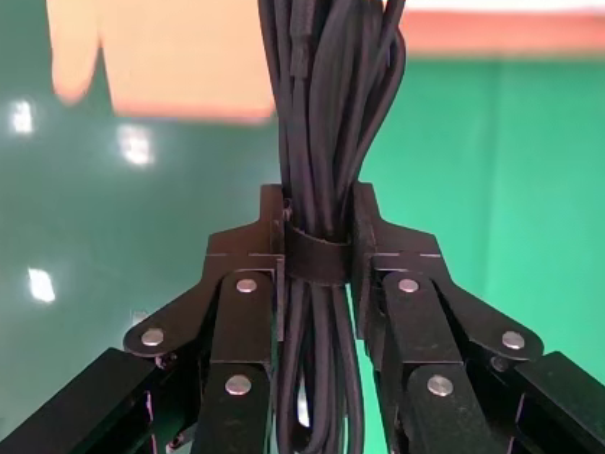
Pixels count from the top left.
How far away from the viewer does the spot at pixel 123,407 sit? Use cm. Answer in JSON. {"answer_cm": 9.6}
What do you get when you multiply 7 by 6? Multiplying 7 by 6 gives 42.
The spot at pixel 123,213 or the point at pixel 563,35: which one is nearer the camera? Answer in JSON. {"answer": "point at pixel 563,35"}
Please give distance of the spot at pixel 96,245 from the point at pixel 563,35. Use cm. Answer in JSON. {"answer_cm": 45.4}
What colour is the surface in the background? Green
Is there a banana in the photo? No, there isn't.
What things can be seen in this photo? A bundled dark cable held by a strap, a black two-jawed gripper, a green surface, and blurry pale orange shapes at the top.
